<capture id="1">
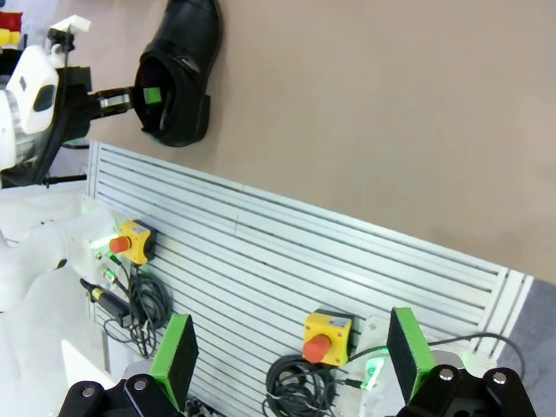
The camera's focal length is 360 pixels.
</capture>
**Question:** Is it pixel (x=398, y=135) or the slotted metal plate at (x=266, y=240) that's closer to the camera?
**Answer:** Pixel (x=398, y=135)

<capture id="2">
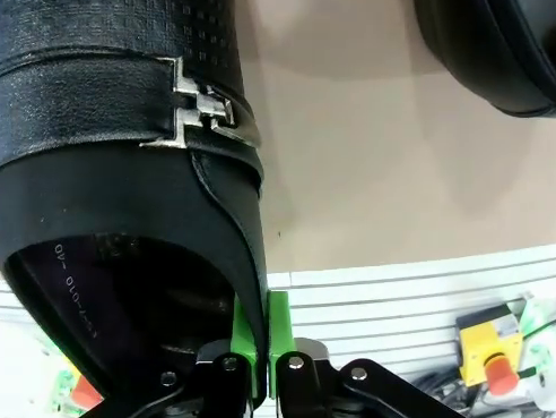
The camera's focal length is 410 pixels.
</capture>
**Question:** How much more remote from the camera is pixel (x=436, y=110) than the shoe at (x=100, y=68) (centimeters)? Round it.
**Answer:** 12 cm

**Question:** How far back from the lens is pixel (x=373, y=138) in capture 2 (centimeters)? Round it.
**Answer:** 20 cm

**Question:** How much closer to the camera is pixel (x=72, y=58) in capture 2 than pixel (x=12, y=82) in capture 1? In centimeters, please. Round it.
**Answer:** 23 cm

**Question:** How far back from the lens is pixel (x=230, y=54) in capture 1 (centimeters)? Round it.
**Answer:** 50 cm

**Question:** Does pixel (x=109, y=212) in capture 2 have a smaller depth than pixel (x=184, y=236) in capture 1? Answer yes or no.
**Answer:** Yes

